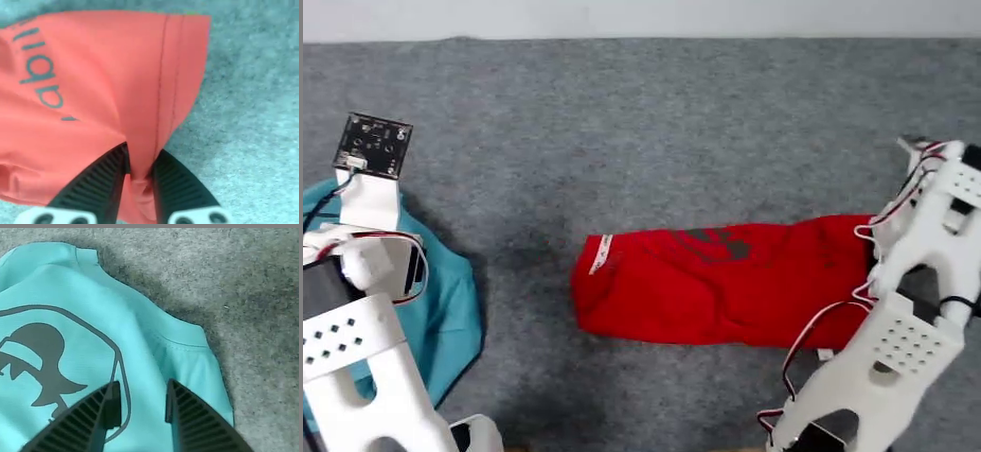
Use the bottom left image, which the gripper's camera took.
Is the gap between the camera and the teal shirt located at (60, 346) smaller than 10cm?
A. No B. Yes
A.
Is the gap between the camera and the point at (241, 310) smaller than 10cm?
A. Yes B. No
B.
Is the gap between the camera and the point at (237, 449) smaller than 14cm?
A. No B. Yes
B.
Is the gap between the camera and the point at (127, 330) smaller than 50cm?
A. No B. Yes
B.
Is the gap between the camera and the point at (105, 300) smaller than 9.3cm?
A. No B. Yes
A.
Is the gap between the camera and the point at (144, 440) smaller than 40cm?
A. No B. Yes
B.
